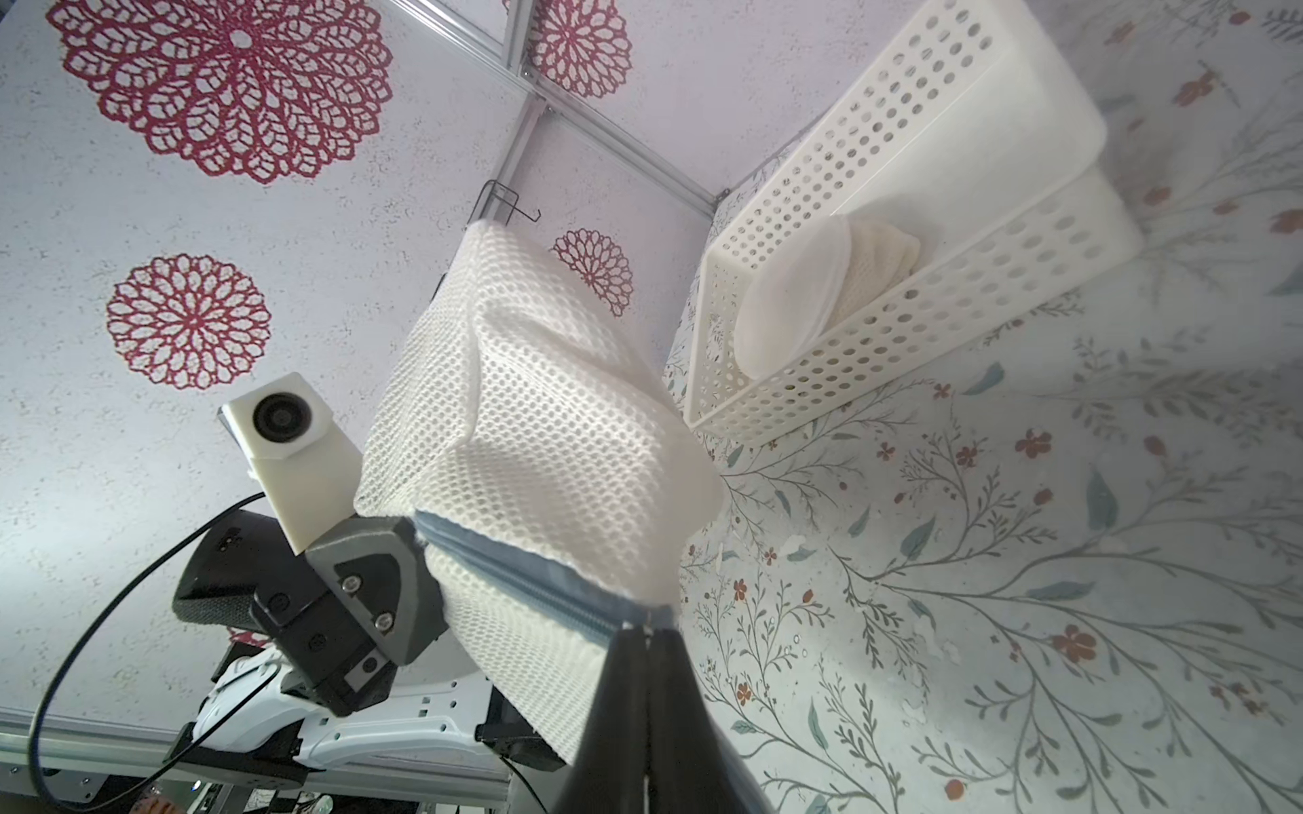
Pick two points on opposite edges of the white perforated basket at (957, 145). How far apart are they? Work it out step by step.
Physical size: about 36.6 cm
Opposite edges: (698, 299), (1090, 99)
Apparent size = sqrt((1090 - 698)^2 + (299 - 99)^2) = 440 px
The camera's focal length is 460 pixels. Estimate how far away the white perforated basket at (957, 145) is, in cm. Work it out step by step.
Distance from the camera = focal length * physical size / apparent size = 460 * 36.6 / 440 = 38.3 cm
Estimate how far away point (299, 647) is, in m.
0.20
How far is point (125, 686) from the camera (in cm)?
55.9
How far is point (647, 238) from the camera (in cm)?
89.2
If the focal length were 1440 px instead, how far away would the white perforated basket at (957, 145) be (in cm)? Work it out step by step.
Distance from the camera = focal length * physical size / apparent size = 1440 * 36.6 / 440 = 119.8 cm
